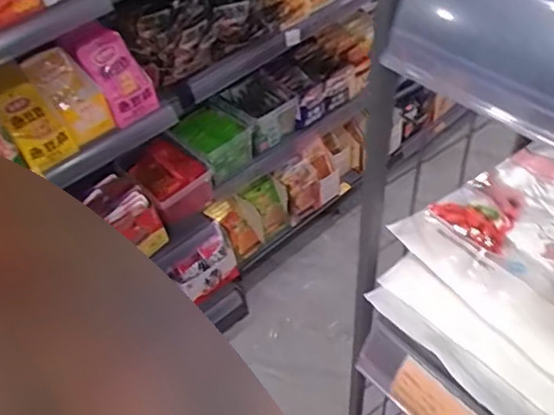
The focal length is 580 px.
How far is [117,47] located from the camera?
42.94 inches

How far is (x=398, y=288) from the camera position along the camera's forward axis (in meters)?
0.365

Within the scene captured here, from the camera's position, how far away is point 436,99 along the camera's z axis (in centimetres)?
198.6

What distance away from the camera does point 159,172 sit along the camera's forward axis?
56.74 inches

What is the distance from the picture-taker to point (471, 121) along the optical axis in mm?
2161

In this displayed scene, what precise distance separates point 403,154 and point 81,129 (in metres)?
1.251

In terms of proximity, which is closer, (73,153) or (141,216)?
(73,153)

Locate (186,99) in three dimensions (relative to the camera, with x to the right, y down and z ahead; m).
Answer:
(-0.202, -0.242, 1.300)

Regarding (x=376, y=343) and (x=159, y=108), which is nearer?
(x=376, y=343)

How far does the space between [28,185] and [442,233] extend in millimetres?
873

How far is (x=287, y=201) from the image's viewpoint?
5.656 feet

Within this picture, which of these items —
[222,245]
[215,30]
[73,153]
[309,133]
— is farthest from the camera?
[309,133]

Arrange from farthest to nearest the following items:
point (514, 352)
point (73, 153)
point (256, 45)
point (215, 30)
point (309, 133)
point (309, 133) > point (256, 45) > point (215, 30) > point (73, 153) > point (514, 352)

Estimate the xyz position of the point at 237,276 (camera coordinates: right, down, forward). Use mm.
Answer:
(-109, 192, 1617)

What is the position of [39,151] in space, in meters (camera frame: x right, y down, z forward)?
(-0.416, -0.097, 1.019)

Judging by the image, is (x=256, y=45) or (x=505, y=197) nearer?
(x=505, y=197)

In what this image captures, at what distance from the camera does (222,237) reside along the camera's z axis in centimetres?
154.3

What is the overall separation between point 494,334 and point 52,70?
100.2cm

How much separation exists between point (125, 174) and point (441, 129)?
119.6 cm

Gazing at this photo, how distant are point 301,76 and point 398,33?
60.41 inches

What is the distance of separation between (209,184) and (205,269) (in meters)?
0.228

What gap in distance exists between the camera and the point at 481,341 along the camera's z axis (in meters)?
0.327

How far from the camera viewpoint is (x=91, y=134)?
3.543 ft
